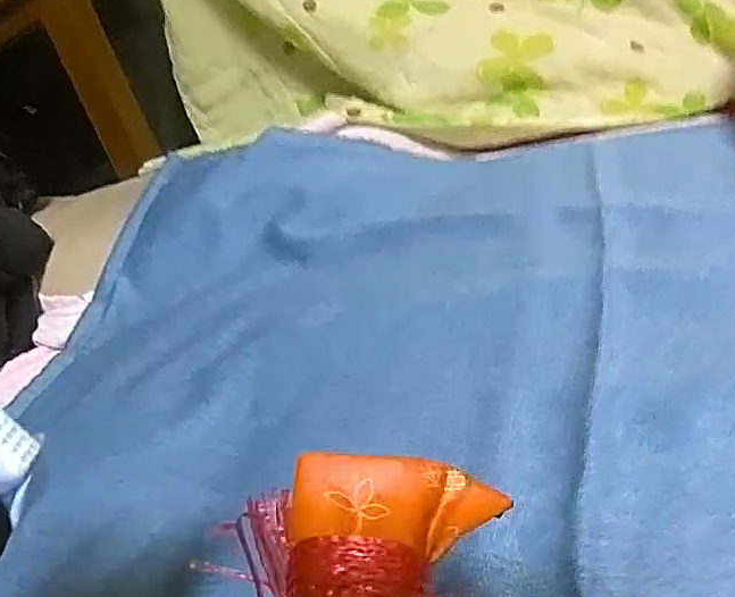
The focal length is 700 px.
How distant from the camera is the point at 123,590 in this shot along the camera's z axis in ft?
1.041

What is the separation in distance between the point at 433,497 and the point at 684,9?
0.825 meters

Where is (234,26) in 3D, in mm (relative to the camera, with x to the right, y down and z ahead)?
(-207, -445, 1054)

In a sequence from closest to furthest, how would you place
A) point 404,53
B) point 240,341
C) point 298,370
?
point 298,370 < point 240,341 < point 404,53

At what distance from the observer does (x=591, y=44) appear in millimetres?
779

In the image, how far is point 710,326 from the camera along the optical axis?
0.332 meters

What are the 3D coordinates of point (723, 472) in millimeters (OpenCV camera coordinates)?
(144, 64, 249)

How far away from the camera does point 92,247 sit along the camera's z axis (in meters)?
0.828

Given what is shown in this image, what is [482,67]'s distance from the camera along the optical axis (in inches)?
32.34

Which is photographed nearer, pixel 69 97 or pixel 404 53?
pixel 404 53

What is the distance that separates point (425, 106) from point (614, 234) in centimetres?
45.4

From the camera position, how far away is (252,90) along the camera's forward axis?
1.098 m

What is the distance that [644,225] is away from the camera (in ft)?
1.493

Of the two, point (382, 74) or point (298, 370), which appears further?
point (382, 74)

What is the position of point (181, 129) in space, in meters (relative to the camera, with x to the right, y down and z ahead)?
(-0.313, -0.299, 1.152)

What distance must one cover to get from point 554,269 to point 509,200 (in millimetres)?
151

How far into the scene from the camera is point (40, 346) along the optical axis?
738mm

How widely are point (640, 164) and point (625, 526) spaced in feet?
1.349

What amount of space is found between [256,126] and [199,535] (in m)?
0.884

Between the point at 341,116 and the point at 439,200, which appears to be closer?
the point at 439,200

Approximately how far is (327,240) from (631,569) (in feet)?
1.480

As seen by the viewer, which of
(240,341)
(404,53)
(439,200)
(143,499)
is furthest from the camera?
(404,53)

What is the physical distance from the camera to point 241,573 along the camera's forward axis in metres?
0.301
